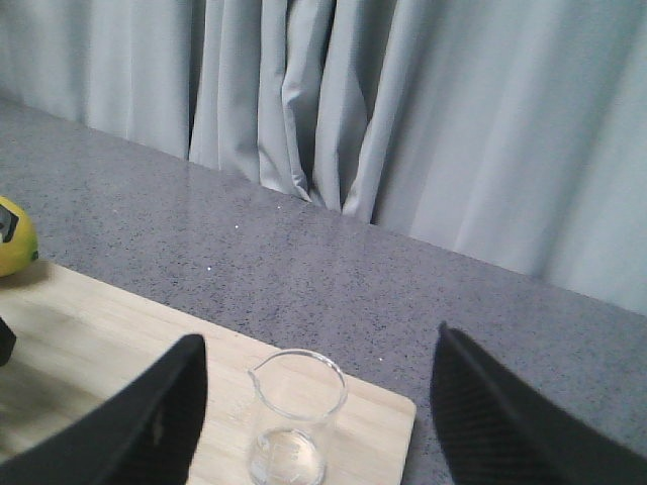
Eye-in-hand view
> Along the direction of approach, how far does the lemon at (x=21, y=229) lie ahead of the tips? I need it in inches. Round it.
Roughly 9 in.
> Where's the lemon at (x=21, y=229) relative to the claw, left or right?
Left.
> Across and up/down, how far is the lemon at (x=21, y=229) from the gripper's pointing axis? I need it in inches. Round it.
Left: 8 in / down: 2 in.
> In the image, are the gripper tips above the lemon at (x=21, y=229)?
No.
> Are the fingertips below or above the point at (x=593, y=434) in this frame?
Above.
